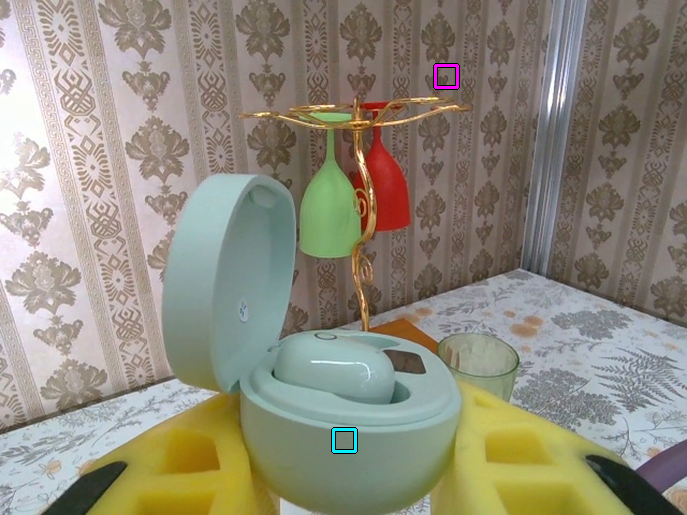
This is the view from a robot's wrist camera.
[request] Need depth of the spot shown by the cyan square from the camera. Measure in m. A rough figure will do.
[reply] 0.06 meters
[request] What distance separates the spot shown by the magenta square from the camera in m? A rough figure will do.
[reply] 0.67 meters
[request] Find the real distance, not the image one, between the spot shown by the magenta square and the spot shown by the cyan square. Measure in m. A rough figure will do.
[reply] 0.71 meters
